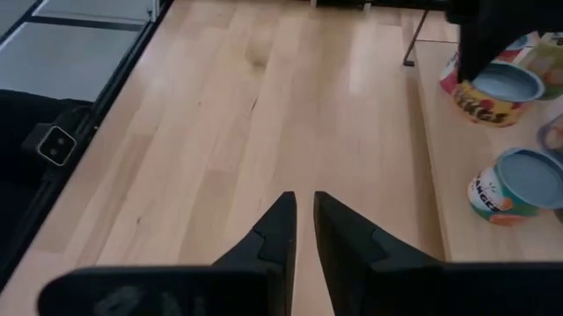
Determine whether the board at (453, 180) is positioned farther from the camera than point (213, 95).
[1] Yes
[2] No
2
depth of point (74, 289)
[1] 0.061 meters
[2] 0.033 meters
2
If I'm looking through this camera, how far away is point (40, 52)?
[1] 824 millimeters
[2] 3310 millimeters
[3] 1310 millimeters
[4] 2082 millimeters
3
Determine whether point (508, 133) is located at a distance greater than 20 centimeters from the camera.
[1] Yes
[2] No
1
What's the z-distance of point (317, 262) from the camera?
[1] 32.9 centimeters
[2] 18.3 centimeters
1
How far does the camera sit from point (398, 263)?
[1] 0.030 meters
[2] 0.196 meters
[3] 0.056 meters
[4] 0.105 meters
3
